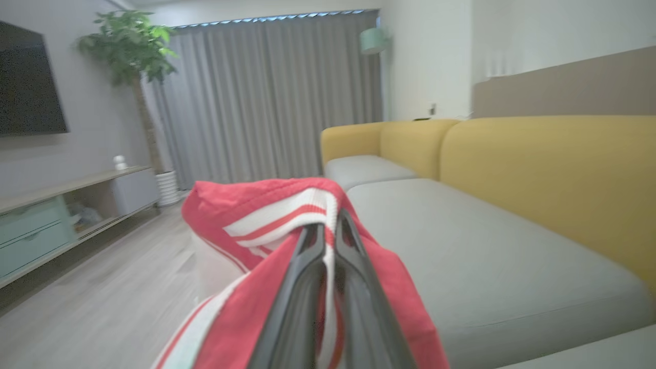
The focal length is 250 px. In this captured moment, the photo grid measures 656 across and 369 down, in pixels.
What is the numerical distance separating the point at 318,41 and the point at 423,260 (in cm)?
326.7

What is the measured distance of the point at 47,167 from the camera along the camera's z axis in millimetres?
1673

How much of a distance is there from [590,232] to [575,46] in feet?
3.487

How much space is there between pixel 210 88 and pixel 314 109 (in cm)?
134.1

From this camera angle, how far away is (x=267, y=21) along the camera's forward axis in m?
3.015

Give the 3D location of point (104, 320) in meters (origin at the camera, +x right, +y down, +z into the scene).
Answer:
(-0.973, 0.547, 1.042)

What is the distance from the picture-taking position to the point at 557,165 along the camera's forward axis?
0.759m

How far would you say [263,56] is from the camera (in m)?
3.106

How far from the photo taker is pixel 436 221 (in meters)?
0.838

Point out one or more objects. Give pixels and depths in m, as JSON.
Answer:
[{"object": "yellow sofa", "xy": [538, 169], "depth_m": 0.828}]

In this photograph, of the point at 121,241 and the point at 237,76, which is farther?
the point at 237,76

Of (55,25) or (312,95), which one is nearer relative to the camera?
(55,25)

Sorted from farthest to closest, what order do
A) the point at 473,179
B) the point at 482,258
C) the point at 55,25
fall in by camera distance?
the point at 55,25, the point at 473,179, the point at 482,258

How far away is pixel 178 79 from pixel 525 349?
387.2 cm

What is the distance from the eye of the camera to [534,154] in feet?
2.759

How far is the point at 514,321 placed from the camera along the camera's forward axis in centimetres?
46.7

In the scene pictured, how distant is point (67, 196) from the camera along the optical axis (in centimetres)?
179.4

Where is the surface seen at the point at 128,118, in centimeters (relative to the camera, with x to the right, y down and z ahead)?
(-207.7, -80.1, 254.2)
